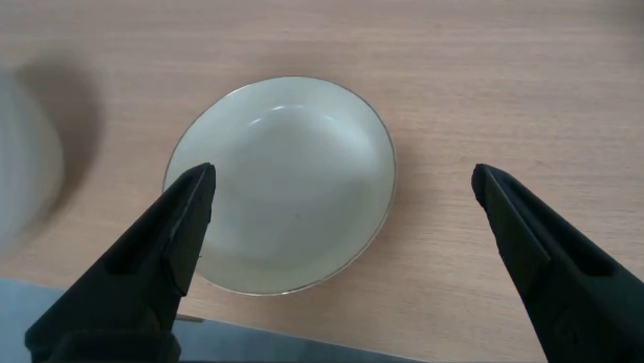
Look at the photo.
depth of the spot at pixel (247, 29) relative to the spot at pixel (332, 89), how much more
(A) 5.2 centimeters
(B) 14.5 centimeters
(C) 8.7 centimeters
(C) 8.7 centimeters
I want to know how far the dish at pixel (286, 187) is from the camera.
(A) 24.7 centimeters
(B) 39.2 centimeters
(C) 62.2 centimeters
(D) 98.7 centimeters
(A) 24.7 centimeters
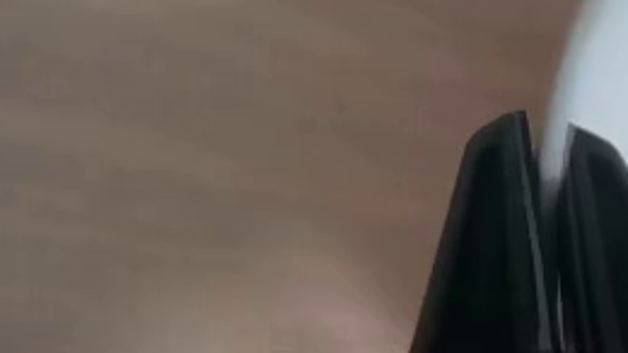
I want to know how far the spot at pixel (112, 308) is from the camera.
(A) 10.3 centimeters
(B) 14.7 centimeters
(B) 14.7 centimeters
